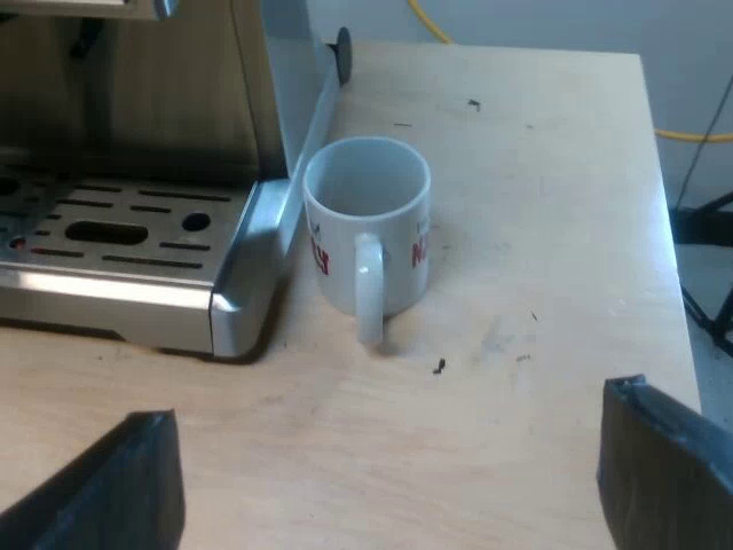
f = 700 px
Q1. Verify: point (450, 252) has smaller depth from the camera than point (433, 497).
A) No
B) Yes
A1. A

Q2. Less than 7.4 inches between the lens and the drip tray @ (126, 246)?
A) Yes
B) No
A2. B

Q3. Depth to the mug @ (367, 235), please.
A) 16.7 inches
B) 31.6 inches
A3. A

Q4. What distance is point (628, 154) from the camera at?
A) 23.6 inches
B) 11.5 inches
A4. A

